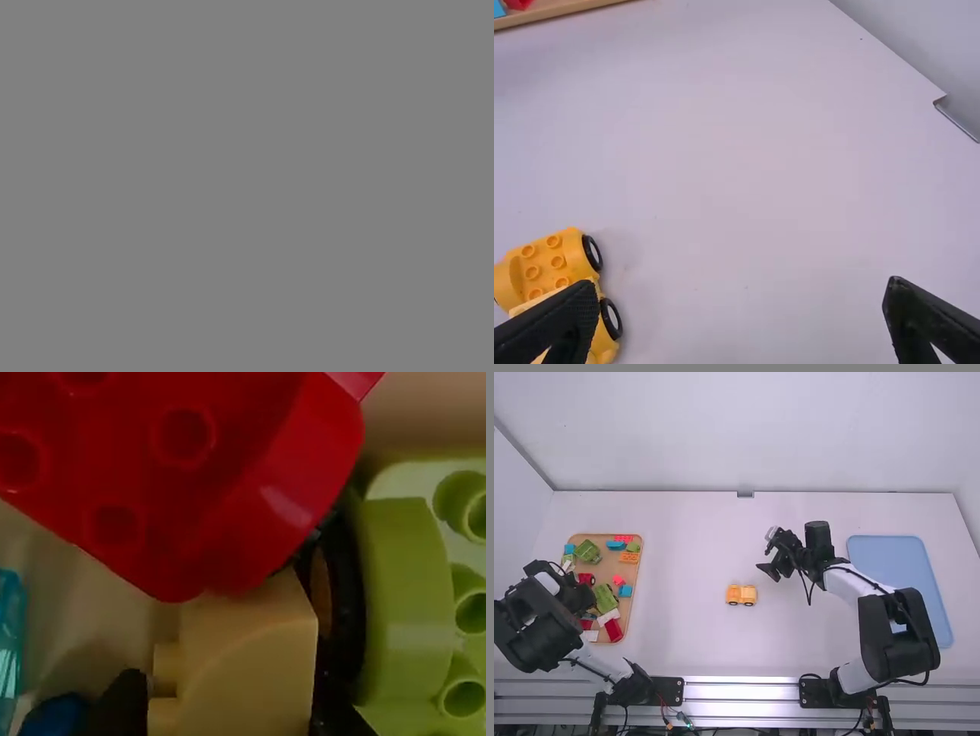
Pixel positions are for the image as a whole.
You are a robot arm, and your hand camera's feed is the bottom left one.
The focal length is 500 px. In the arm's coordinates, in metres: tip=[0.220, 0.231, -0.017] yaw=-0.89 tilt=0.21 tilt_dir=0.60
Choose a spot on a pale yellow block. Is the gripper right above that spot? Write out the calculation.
Pale yellow block: at (246, 699)
Where the gripper would land: (215, 691)
Offset right in the picture ≈ 0.004 m
Offset up in the picture ≈ 0.012 m
Picture right, in the arm's axes = (cos(yaw), sin(yaw)) = (cos(-0.89), sin(-0.89)) = (0.629, -0.777)
Picture up, in the arm's axes = (-sin(yaw), cos(yaw)) = (0.777, 0.629)
Move = offset right × picture right + offset up × picture up = 0.004 × (0.629, -0.777) + 0.012 × (0.777, 0.629) = (0.012, 0.004) m
Goal = tip + move = (0.220, 0.231) + (0.012, 0.004) = (0.232, 0.235) m
Length of the move = √(0.012² + 0.004²) = 0.013 m
Lined up (within 0.02 m)? 0.013 < 0.02, so yes
